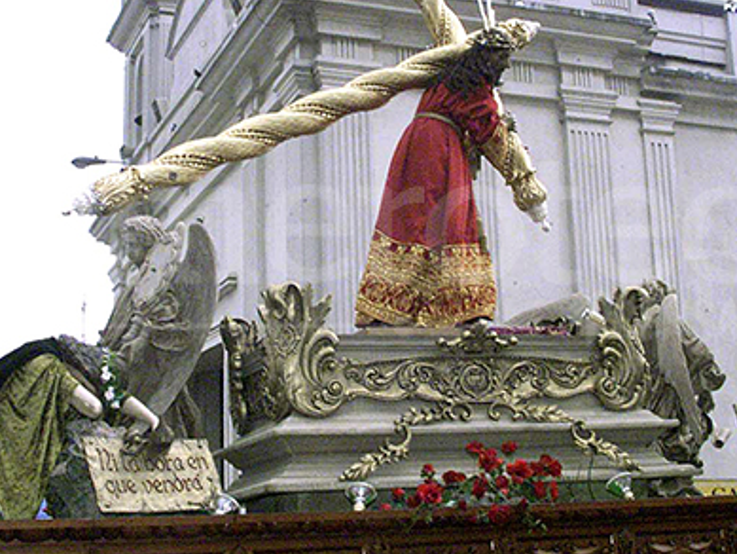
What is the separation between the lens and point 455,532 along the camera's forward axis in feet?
24.9

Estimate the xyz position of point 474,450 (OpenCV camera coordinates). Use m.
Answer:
(0.66, 1.08, 8.38)

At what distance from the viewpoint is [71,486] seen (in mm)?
8185

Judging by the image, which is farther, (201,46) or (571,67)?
(201,46)

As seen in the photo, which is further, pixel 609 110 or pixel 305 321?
pixel 609 110

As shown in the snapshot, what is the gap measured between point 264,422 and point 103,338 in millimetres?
1335

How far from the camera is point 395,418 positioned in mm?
9306

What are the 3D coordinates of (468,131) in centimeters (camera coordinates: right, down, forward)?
(78, -113, 1043)

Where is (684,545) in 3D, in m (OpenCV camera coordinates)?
(1.89, 1.60, 8.09)

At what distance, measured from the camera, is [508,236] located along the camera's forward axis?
16821mm

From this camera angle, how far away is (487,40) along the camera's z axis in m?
10.2

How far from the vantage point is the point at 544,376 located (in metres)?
9.82

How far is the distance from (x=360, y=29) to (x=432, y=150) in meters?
6.67

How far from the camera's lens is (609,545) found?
311 inches

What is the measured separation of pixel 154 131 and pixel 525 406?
47.0 feet

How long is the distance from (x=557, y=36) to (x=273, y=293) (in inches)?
361

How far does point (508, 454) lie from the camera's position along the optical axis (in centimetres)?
838

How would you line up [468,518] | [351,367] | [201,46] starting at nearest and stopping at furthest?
[468,518] < [351,367] < [201,46]

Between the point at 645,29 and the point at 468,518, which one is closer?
the point at 468,518

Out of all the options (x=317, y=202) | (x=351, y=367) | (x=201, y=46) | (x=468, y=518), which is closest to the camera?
(x=468, y=518)

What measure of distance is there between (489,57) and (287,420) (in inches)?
128

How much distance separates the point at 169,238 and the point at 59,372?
1.39 meters

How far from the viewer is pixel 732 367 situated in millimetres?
17857
